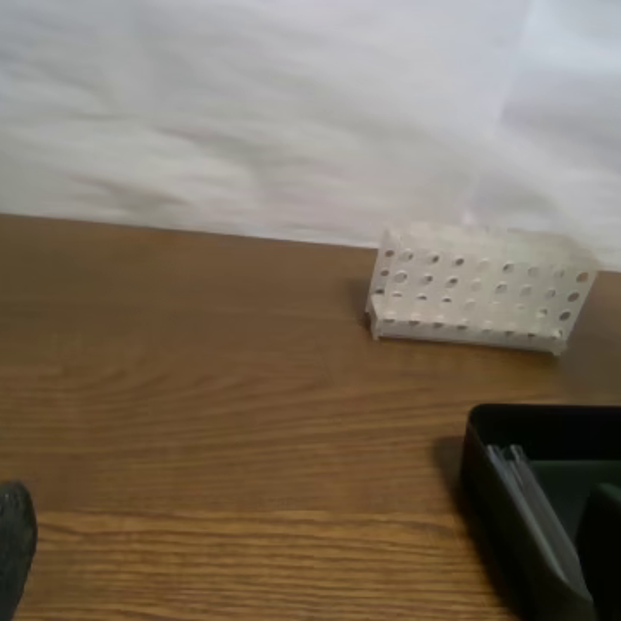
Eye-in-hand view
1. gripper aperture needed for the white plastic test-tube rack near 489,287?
I'd put it at 100 mm.
